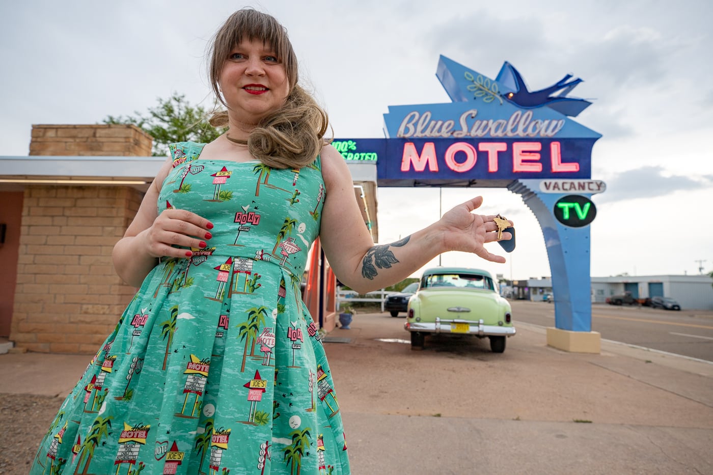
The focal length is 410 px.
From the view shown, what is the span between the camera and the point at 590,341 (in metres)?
8.13

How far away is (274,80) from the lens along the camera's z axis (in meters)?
1.27

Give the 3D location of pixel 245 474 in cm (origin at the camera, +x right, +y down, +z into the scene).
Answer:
(-24, 51, 89)

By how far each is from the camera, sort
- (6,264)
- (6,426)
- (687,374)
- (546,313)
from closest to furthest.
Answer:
(6,426), (687,374), (6,264), (546,313)

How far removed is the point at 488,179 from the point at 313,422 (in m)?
7.98

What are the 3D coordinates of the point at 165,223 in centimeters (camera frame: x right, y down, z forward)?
(-49, -4, 106)

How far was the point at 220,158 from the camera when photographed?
1232 millimetres

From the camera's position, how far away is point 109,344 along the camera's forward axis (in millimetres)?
1111

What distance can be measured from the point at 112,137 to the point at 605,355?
32.2 feet

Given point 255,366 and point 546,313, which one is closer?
point 255,366

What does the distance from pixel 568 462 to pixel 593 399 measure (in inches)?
83.6

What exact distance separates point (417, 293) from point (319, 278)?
3529 mm

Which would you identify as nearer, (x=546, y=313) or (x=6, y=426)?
(x=6, y=426)

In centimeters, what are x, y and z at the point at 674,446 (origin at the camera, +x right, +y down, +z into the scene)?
(261, 172, 340)

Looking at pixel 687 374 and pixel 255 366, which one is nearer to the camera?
pixel 255 366

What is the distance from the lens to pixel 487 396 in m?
4.83

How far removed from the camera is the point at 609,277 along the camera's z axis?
6775 centimetres

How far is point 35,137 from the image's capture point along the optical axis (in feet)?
23.1

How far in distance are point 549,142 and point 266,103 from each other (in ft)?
27.0

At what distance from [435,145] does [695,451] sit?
6.37 meters

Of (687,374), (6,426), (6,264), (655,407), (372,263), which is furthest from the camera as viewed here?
(6,264)

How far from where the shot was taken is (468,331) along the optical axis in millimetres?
7445

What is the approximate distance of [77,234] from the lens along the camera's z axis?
675cm
